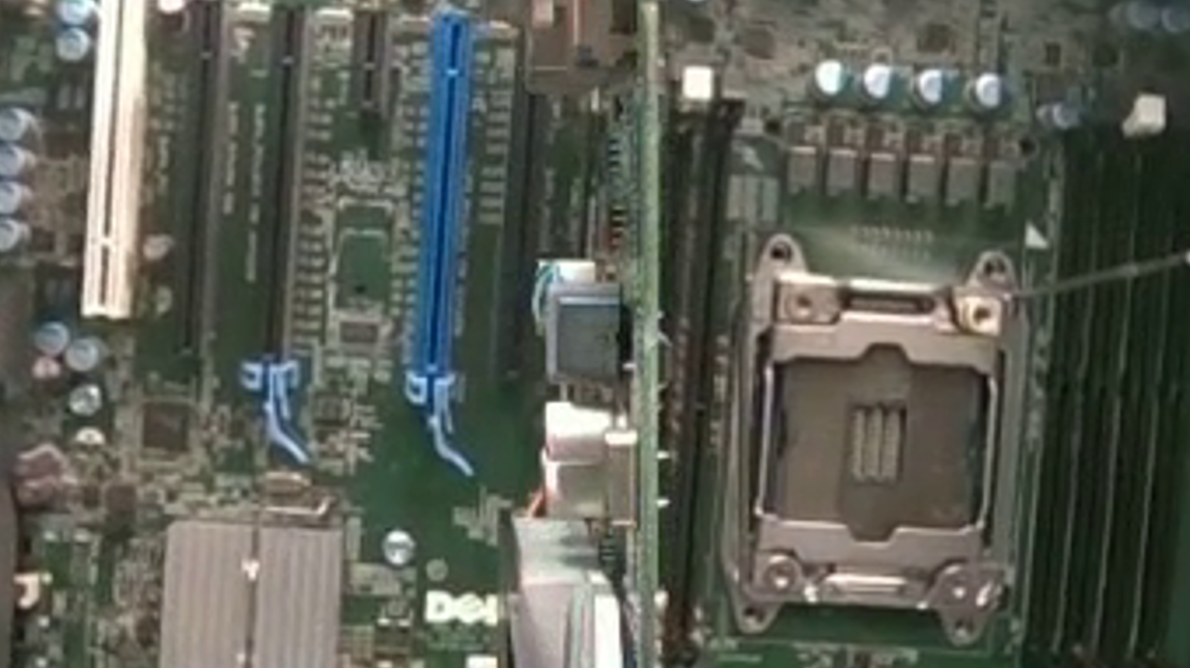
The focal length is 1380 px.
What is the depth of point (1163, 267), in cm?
35.5
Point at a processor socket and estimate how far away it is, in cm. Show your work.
Location: (866, 456)
Endpoints: (862, 607), (883, 282)
Apparent span = sqrt((883 - 862)^2 + (607 - 282)^2) = 326 px
Actual span ≈ 8.4 cm
Depth = focal length * actual span / apparent span = 1380 * 8.4 / 326 = 35.6 cm
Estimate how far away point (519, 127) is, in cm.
34.9
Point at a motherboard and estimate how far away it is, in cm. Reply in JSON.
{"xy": [925, 159], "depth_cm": 35.2}
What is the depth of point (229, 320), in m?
0.351
